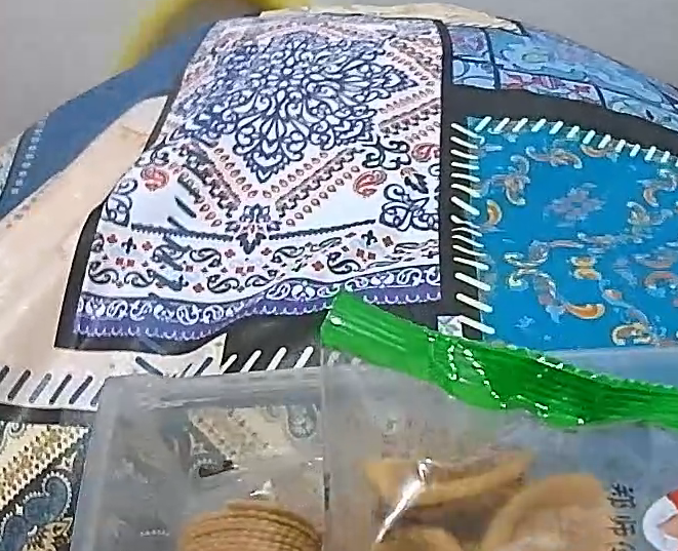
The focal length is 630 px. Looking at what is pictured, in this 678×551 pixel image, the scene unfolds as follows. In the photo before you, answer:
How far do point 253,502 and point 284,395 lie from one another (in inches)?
1.00

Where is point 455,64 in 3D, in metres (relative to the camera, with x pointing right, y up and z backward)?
(0.063, 0.130, -0.365)

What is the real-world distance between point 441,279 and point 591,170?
124 millimetres

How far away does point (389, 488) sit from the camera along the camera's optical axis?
8.5cm

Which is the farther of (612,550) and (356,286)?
(356,286)

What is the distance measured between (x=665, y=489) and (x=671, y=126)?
0.340 metres

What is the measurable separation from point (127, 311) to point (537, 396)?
211mm

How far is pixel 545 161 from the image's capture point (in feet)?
1.022

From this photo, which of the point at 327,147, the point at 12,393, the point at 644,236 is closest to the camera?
the point at 12,393

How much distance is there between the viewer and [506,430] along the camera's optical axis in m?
0.088

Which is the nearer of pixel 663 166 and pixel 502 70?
pixel 663 166

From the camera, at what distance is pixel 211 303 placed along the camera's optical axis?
26.7cm

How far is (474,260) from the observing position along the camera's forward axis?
256 millimetres

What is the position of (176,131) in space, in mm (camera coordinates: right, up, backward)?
(-89, 79, -328)

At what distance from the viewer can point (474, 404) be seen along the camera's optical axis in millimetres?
91

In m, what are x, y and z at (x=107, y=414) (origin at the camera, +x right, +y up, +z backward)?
(-0.055, -0.028, -0.138)

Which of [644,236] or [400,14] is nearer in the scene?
[644,236]

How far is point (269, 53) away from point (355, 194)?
0.448 ft

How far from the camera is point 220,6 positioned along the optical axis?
1.098 metres

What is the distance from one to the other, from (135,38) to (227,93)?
92.1cm

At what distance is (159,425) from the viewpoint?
0.454 ft

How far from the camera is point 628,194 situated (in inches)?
11.89

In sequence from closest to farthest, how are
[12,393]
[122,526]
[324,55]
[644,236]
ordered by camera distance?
[122,526]
[12,393]
[644,236]
[324,55]
